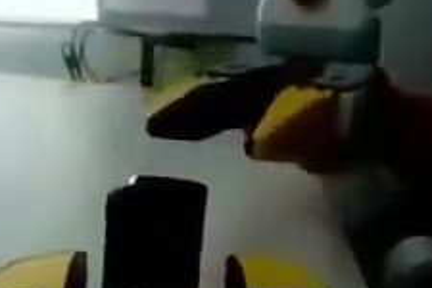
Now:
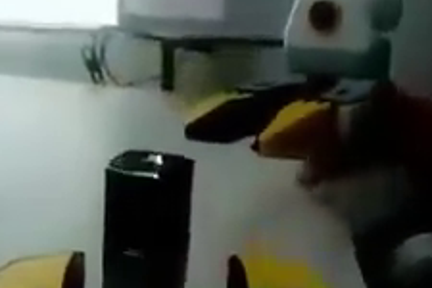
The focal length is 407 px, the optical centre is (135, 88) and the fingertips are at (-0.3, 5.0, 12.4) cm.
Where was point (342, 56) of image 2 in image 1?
[330, 35]
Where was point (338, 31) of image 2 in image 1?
[326, 7]
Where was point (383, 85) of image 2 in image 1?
[376, 72]
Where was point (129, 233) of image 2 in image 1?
[130, 270]
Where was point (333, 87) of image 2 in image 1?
[323, 72]
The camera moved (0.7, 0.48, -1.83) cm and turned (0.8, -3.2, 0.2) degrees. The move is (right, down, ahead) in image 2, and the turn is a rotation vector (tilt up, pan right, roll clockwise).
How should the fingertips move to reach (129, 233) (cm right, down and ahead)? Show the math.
Same point in image 1: (130, 270)
Lens distortion: too large to triangulate
Estimated depth ≈ 11.0 cm
Right of the camera ≈ -0.2 cm
Down from the camera ≈ 4.1 cm
From the fingertips = (right, down, depth) - fingertips = (-0.2, 4.1, 11.0) - (-0.3, 5.0, 12.4) = (0.1, -0.9, -1.4) cm
Between the fingers? yes
